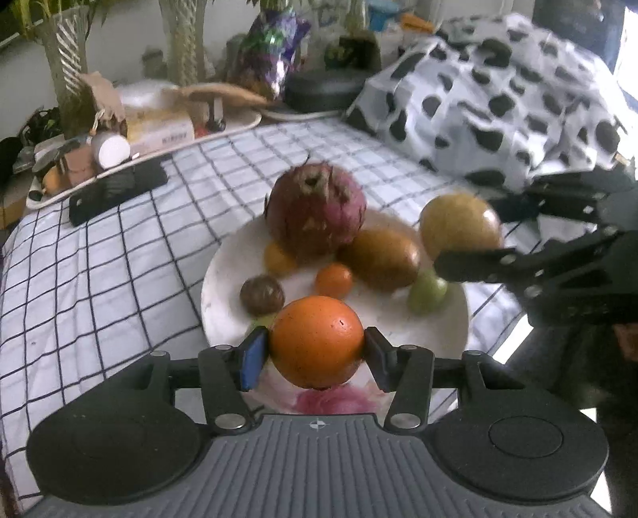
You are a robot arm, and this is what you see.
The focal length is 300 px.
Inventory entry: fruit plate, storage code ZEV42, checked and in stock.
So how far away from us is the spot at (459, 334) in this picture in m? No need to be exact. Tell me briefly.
Roughly 0.19m.
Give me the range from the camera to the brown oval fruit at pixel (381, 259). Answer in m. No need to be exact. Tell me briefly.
Roughly 0.23m from the viewpoint.
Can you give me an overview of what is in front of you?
A table covered with a white cloth with a dark grid pattern holds a plate of assorted fruit, and my gripper is at an orange. Another dark gripper is at a yellowish-brown fruit on the right. Behind the plate are a tray of small items, some vases and a spotted cloth.
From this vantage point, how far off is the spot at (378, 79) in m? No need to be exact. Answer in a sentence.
It's about 0.45m away.
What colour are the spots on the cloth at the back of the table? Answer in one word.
Black
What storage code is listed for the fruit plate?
Storage code ZEV42
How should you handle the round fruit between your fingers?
Grip it gently but firmly so that it neither bruises nor rolls away.
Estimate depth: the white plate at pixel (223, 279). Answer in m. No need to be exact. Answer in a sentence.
I'd estimate 0.22m.
